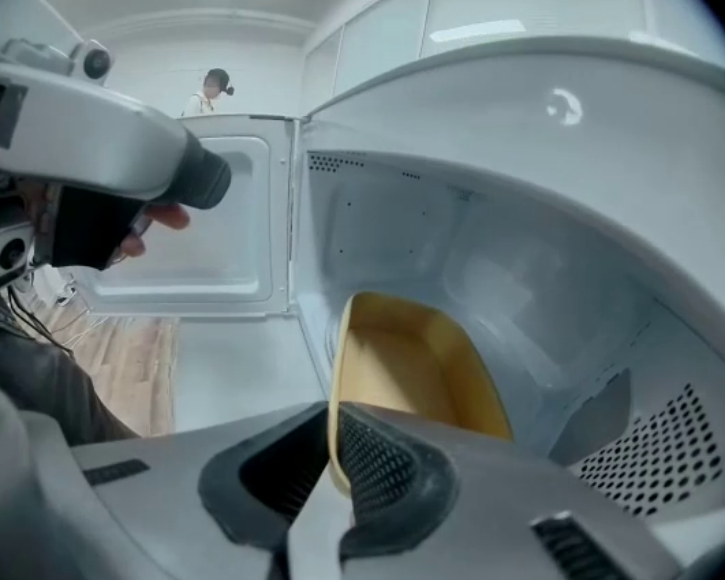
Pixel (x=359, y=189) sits 9 inches from the camera.
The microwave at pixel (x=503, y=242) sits 11 inches from the camera.
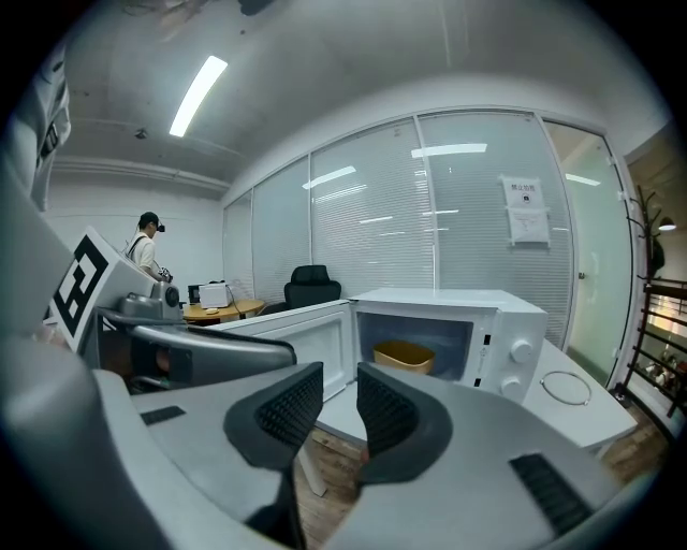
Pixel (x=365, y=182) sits 47 inches from the camera.
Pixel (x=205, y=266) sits 91 inches from the camera.
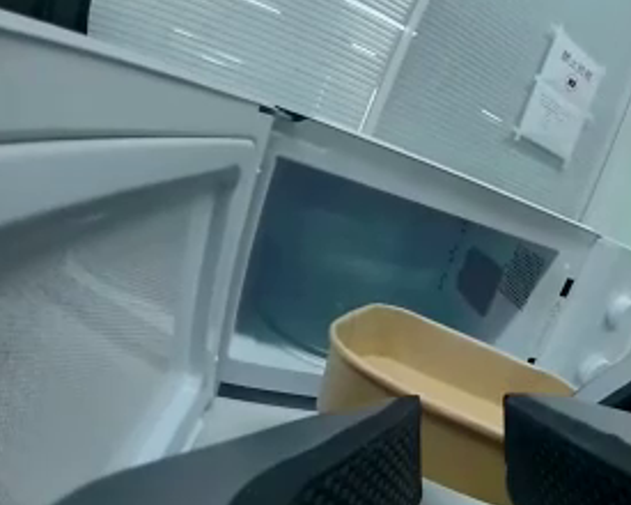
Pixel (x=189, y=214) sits 8 inches from the camera.
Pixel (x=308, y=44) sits 37 inches from the camera.
